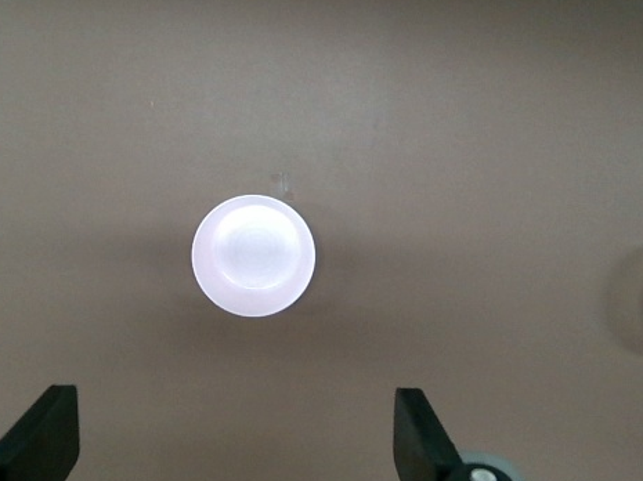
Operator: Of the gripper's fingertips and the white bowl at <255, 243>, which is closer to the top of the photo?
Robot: the white bowl at <255, 243>
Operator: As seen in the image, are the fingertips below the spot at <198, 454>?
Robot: no
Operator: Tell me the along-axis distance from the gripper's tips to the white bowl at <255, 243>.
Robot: 15.6 inches
